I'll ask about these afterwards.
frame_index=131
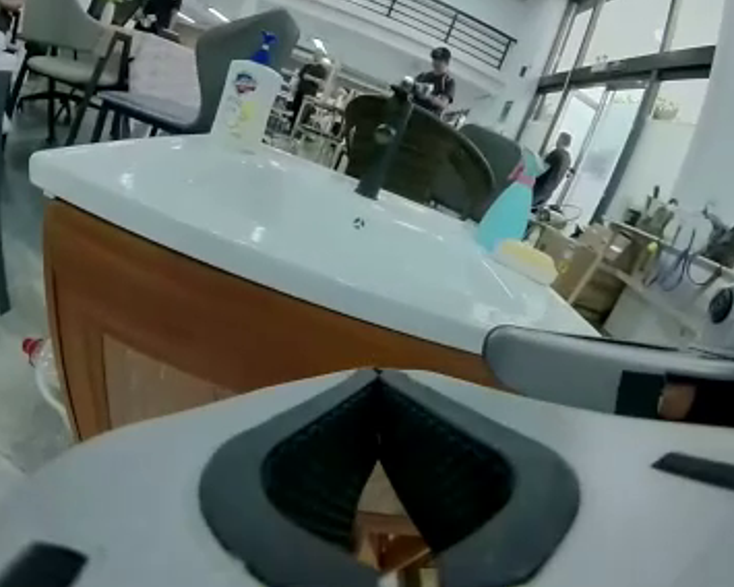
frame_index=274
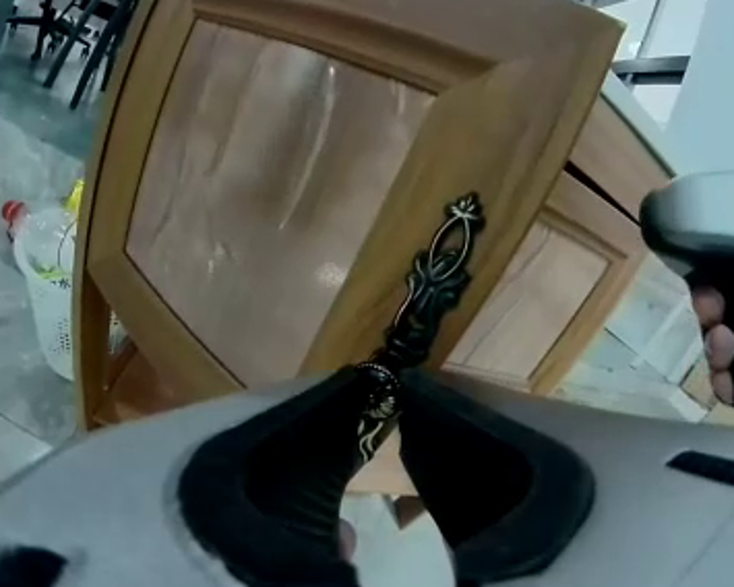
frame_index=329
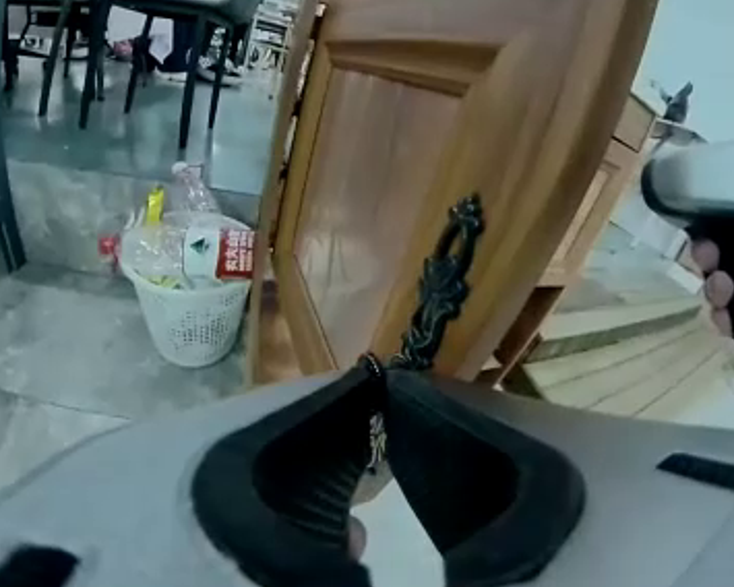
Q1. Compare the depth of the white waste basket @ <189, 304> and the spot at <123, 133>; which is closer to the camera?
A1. the white waste basket @ <189, 304>

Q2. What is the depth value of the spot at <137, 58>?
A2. about 2.5 feet

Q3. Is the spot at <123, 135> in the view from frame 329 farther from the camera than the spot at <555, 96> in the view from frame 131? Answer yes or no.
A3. no

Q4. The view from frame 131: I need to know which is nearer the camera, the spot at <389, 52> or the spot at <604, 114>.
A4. the spot at <604, 114>

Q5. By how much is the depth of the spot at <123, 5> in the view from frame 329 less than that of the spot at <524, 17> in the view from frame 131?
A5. 11.3 feet

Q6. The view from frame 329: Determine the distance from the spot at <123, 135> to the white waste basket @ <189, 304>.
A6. about 2.2 feet

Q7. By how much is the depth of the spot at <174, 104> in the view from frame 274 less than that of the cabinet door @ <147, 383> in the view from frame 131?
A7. 0.4 feet

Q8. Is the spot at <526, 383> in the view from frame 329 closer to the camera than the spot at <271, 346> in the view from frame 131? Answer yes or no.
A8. no

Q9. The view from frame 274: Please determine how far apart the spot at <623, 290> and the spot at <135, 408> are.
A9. about 2.2 feet

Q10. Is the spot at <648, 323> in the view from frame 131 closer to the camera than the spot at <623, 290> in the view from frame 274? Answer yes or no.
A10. no

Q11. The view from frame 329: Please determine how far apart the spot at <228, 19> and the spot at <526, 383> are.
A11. about 4.3 feet

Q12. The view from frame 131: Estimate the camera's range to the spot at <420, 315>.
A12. about 0.8 feet

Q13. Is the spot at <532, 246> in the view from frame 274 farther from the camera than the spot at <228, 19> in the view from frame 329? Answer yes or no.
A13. no

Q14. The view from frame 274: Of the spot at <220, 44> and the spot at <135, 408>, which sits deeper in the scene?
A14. the spot at <135, 408>

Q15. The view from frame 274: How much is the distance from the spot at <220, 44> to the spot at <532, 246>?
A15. about 1.0 feet

